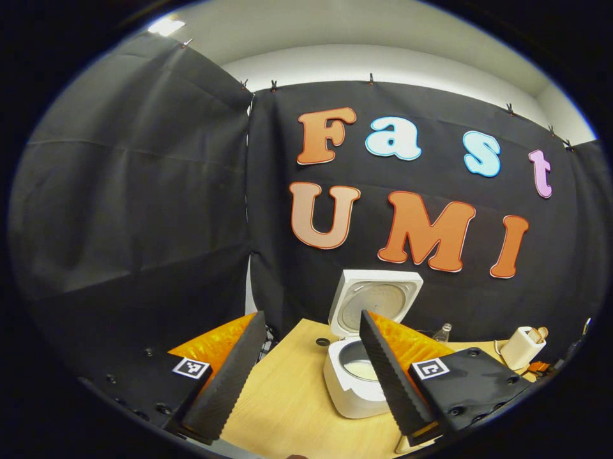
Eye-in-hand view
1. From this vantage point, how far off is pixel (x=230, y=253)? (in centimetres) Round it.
Approx. 89 cm.
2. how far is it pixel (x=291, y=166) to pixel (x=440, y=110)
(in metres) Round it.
Approx. 0.79 m.
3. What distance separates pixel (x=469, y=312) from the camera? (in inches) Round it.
Approx. 24 in.
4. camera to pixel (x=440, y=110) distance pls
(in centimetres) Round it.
Approx. 61 cm.
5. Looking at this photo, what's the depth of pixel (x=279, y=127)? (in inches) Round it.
Approx. 37 in.
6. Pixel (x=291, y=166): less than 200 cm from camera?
Yes.
